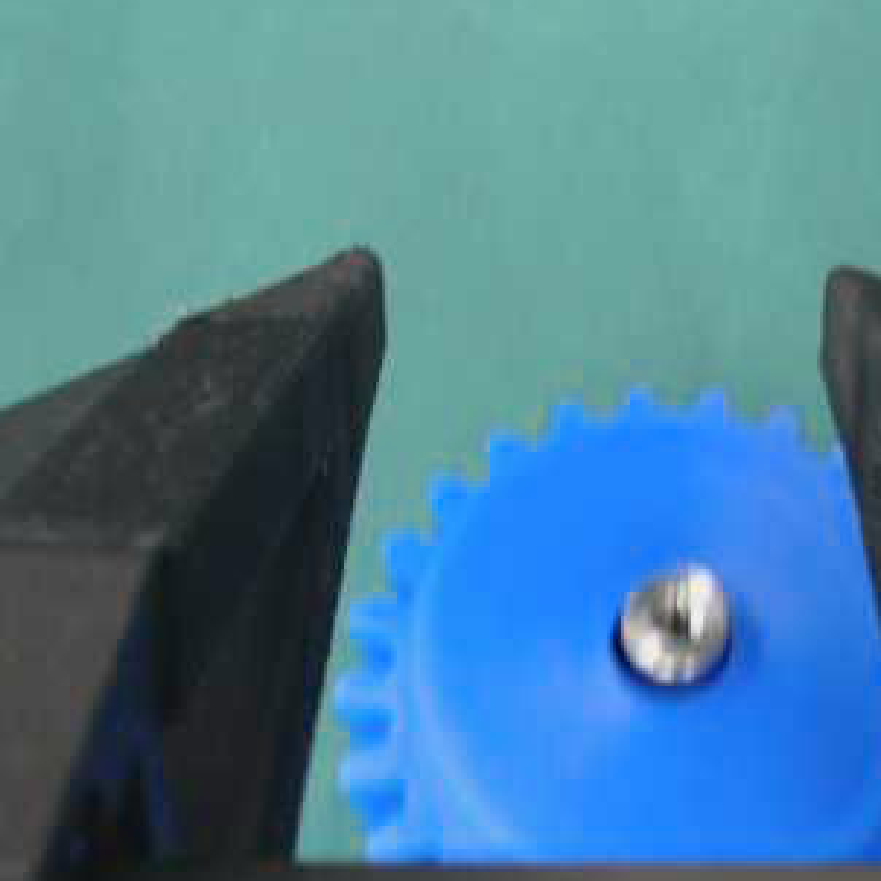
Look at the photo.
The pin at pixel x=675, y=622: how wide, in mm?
13mm
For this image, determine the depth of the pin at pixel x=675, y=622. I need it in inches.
8.3in
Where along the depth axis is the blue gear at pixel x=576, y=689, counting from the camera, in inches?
8.2in
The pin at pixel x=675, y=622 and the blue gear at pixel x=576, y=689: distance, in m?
0.013m
